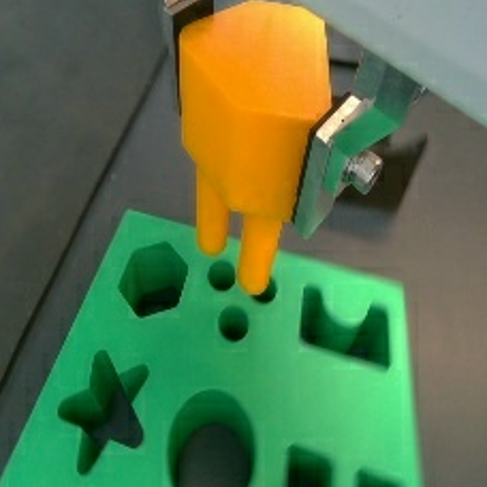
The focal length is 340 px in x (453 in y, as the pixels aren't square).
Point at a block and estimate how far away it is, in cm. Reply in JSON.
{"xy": [310, 372], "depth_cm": 21.9}
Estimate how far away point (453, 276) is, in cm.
31.8
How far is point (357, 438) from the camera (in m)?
0.199
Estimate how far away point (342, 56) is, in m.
0.506
